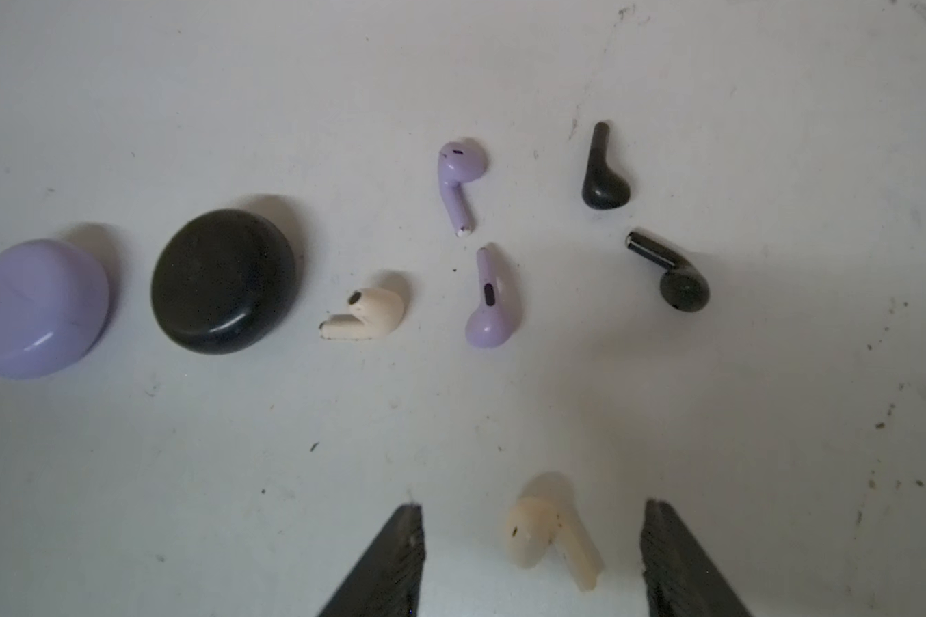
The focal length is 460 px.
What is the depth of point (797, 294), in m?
0.149
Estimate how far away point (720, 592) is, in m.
0.073
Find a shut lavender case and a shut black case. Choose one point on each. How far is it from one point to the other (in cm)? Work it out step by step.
Shut lavender case: at (35, 308), depth ≈ 16.5 cm
Shut black case: at (223, 281), depth ≈ 15.9 cm
Difference across the image ≈ 7.2 cm
Depth difference = 16.5 - 15.9 = 0.6 cm
Total distance = √(difference across the image² + depth difference²) = √(7.2² + 0.6²) = 7.2 cm
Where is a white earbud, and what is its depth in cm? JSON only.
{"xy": [552, 530], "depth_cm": 14.1}
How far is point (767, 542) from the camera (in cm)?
13.3
